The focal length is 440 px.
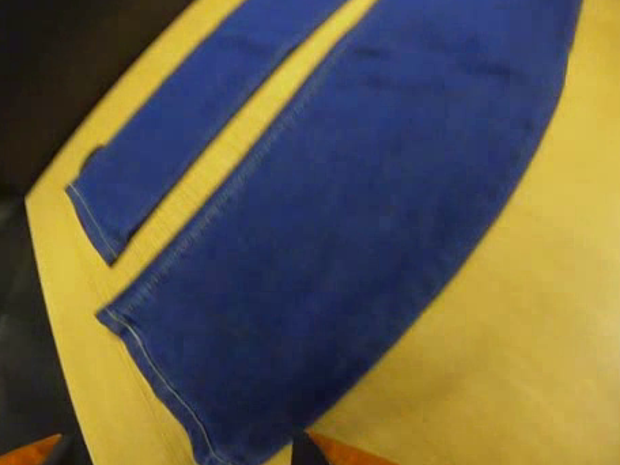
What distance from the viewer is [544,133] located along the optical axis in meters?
0.199

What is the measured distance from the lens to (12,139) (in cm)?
40.5

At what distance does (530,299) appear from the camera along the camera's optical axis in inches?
6.81

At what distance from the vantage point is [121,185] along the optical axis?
37.1 centimetres

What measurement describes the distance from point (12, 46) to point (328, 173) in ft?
1.185

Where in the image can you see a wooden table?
(619, 265)

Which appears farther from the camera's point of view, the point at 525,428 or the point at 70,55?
the point at 70,55

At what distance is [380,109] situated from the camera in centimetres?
25.8

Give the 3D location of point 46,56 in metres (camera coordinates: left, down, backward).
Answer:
(0.269, -0.227, -0.374)

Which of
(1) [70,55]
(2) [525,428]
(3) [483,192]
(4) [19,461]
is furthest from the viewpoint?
(1) [70,55]

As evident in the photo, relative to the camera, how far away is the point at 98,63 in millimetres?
436

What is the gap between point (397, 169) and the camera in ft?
0.776

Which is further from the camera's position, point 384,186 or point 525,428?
point 384,186

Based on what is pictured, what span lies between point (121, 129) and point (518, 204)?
38.1 centimetres

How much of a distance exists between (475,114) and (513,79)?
3.8 centimetres

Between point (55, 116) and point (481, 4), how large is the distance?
46.6 centimetres

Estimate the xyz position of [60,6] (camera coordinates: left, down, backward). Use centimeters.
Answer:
(23.9, -28.0, -34.5)

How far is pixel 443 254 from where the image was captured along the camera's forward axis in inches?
7.96
